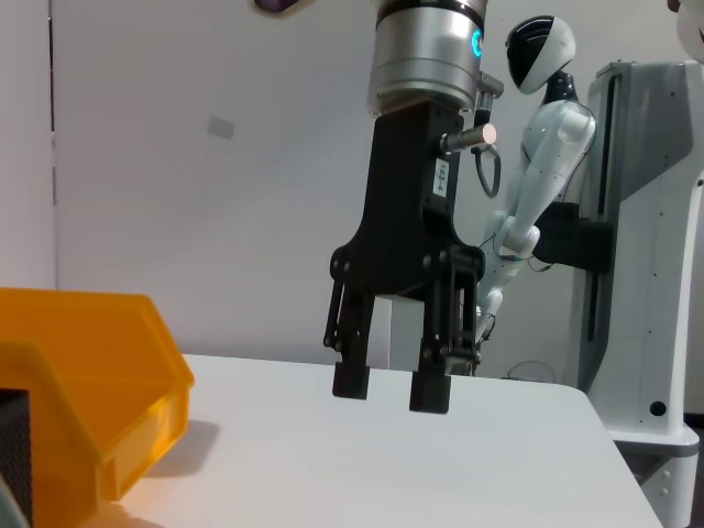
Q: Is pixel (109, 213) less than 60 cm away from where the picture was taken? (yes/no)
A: No
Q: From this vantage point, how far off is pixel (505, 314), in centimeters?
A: 241.6 cm
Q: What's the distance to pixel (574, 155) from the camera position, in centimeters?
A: 174.7 cm
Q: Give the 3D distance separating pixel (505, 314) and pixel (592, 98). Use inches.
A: 31.8 in
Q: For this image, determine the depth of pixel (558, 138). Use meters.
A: 1.743 m
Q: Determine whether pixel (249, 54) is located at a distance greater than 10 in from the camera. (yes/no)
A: Yes
